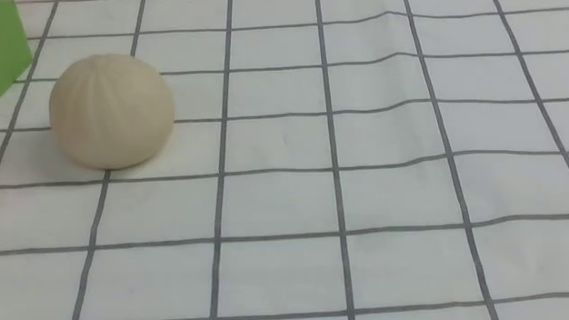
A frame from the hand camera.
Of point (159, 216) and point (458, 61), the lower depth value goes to point (159, 216).
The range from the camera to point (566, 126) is 0.36 metres.
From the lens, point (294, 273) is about 0.30 metres away.
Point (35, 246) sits 0.32 metres from the camera.
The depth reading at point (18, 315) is 0.29 metres.
